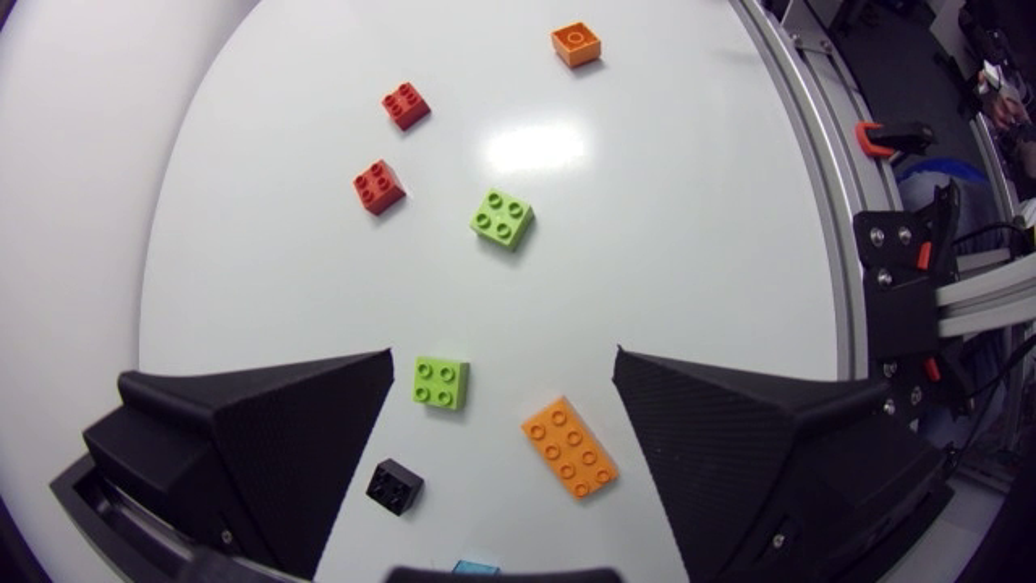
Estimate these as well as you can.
- To crop away whatever lies beyond the black brick near (394,483), on the side opposite the long orange brick near (568,446), which edge of the image would you trim, left or right?
- left
- An instruction says 'move ___ from the square orange brick near (577,42) to reach the black brick near (394,483)' in the camera's view. Which word would make it wrong, right or left?
- right
- Trimming the image from the top edge downward, which of the square orange brick near (577,42) or the green brick near (441,381) stays visible longer?
- the green brick
